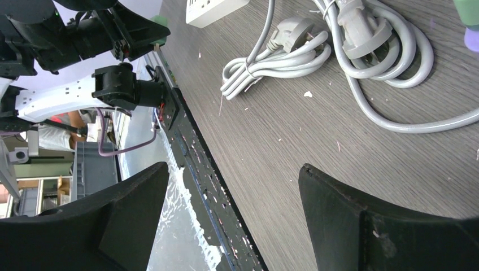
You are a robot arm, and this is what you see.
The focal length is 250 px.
**To make 'the plug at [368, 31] is ___ the camera than the white power strip' true, which would you put in the blank, closer to or farther from?**
closer to

**Which gripper side, left or right, should face the plug for a sideways push, as the camera sees it?**
right

**If the picture were mirrored vertically, on which side of the plug would the white power strip show up, left or right?**
left

**If the plug were picked up and set down right beside the white power strip, would it have moved mostly away from the camera or toward the camera?**
away from the camera

